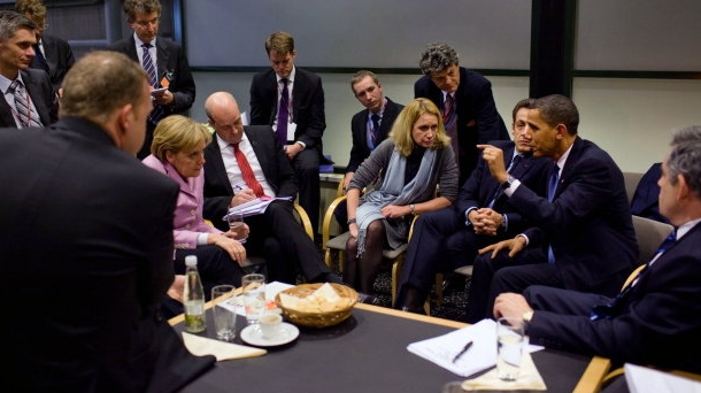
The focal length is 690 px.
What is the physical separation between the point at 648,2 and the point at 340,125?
2.41 metres

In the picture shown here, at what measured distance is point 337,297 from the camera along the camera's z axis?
2.39 m

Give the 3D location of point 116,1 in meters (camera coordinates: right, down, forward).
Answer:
(-2.04, -1.70, 5.90)

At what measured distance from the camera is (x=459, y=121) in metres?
4.36

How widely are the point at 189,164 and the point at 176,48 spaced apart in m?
1.81

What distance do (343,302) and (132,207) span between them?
94cm

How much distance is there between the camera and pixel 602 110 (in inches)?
181

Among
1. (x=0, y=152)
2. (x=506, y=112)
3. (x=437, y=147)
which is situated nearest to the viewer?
(x=0, y=152)

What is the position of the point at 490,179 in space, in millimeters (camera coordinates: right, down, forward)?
(765, -92, 3765)

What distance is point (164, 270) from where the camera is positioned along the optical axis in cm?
172

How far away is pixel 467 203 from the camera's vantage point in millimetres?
3813

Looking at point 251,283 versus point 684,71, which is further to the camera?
point 684,71

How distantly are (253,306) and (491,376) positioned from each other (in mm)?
819

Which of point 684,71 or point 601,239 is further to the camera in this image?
point 684,71

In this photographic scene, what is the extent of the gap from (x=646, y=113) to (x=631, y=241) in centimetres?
171

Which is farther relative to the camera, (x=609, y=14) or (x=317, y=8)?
(x=317, y=8)

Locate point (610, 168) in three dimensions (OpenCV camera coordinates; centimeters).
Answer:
(115, -13, 306)

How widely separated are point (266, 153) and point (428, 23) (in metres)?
1.74

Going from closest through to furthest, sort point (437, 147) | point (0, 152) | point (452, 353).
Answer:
1. point (0, 152)
2. point (452, 353)
3. point (437, 147)

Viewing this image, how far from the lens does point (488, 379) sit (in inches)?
74.6

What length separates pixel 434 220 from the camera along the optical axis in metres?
3.79

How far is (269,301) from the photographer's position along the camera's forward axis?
2423 mm

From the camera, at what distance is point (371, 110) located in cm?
473
